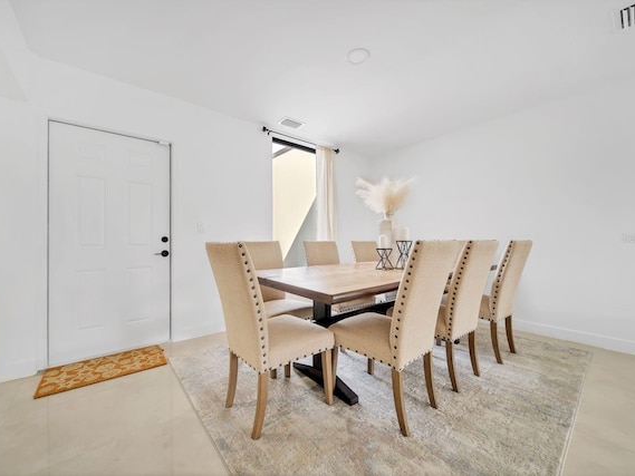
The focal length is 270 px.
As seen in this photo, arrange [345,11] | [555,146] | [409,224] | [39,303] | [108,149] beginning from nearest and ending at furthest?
[345,11] < [39,303] < [108,149] < [555,146] < [409,224]

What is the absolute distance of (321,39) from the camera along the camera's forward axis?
1954 mm

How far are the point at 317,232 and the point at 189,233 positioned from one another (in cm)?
182

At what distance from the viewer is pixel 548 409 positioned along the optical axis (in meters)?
1.67

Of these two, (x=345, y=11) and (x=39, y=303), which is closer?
(x=345, y=11)

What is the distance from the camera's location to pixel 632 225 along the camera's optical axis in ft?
8.44

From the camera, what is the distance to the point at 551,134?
298cm

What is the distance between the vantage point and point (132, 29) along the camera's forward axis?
1832 millimetres

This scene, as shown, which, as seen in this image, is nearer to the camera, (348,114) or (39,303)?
(39,303)

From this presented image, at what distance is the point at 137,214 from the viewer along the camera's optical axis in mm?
2559

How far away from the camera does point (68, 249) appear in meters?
2.22

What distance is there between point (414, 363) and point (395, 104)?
100 inches

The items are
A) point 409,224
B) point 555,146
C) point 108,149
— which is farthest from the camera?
point 409,224

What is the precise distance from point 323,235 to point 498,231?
2.19 m

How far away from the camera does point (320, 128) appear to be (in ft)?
11.6

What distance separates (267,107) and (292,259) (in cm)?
220

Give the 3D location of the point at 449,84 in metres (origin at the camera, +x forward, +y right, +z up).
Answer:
(2.57, 1.21, 1.43)

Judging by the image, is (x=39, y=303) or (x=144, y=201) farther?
(x=144, y=201)

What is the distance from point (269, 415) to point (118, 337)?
178 cm

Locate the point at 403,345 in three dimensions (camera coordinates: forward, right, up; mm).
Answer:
(1395, 430, -542)

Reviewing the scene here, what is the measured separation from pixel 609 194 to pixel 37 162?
4.97 m

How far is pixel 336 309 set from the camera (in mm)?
2618

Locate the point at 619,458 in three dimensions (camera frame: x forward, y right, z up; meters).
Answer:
(1.31, 1.40, -1.02)
